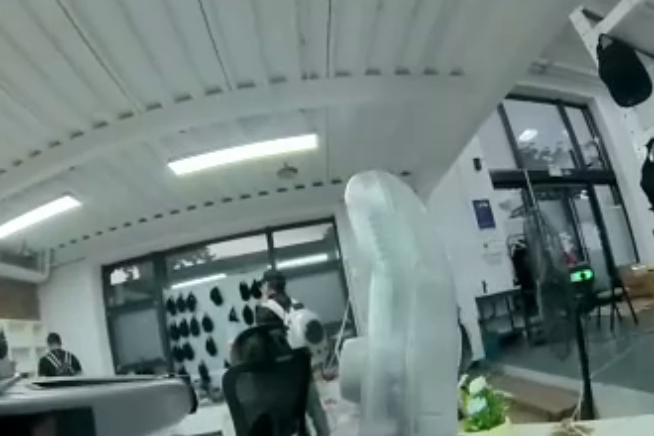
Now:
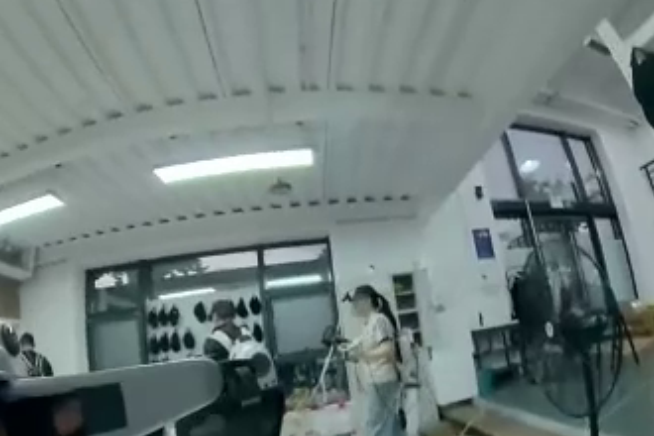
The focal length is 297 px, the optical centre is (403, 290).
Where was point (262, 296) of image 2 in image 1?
[274, 277]
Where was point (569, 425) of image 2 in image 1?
[571, 378]
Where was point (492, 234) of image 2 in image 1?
[492, 204]
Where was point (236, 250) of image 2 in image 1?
[247, 235]
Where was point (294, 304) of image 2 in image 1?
[305, 282]
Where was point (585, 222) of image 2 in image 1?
[585, 189]
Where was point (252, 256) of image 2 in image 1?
[262, 240]
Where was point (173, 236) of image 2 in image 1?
[184, 226]
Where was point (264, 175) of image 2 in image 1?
[271, 161]
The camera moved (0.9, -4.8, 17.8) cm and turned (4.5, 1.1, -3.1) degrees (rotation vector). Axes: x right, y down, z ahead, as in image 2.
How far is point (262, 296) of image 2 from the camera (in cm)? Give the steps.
In image 1: (274, 277)
Lens distortion: too large to triangulate
Depth by eye ≈ 360.5 cm
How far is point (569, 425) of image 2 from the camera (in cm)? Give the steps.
In image 1: (571, 378)
Lens distortion: too large to triangulate
Depth by eye ≈ 190.3 cm
